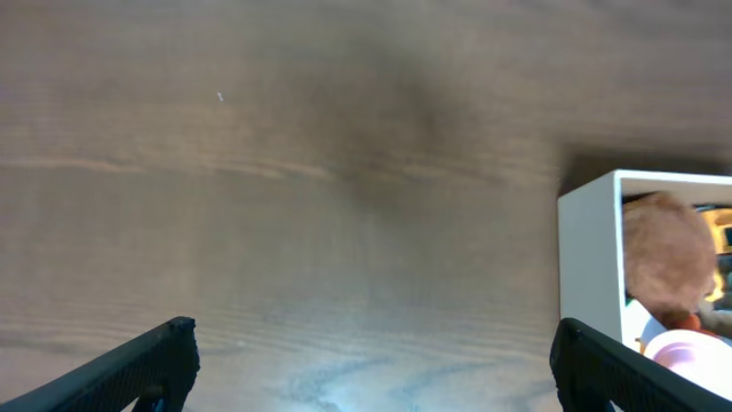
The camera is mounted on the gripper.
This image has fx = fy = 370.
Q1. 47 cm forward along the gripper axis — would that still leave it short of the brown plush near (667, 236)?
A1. No

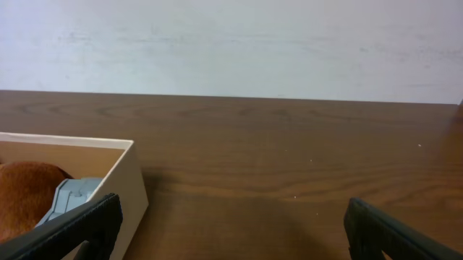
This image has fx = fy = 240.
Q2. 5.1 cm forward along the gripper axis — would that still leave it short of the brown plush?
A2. Yes

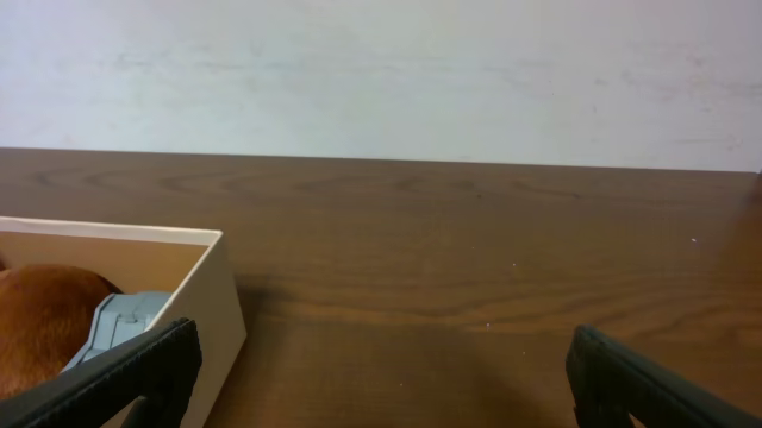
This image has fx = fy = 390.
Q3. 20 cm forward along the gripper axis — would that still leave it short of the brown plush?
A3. No

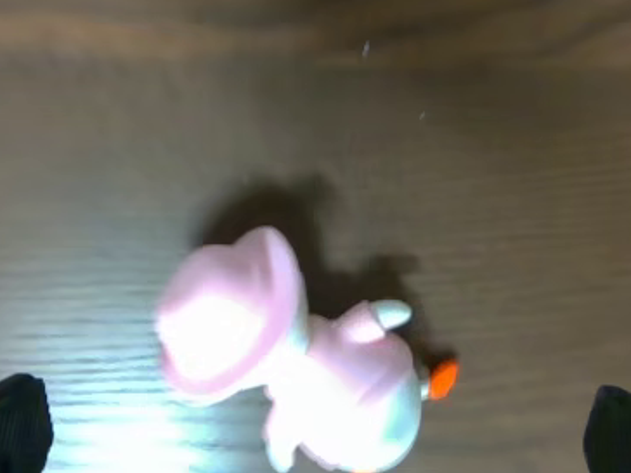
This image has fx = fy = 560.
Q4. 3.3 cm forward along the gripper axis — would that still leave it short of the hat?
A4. Yes

